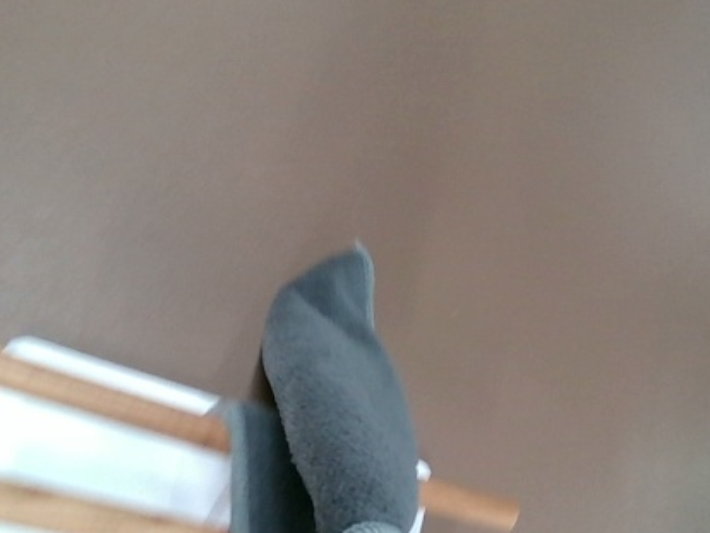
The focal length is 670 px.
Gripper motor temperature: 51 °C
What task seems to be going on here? A cloth seems to be being hung on, or taken off, a rack.
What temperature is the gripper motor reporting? 51 °C
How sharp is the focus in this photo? The photo is rather soft and blurry overall.
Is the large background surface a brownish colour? Yes, it is brownish.
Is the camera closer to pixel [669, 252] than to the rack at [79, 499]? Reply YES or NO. NO
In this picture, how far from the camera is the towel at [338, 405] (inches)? 7.7
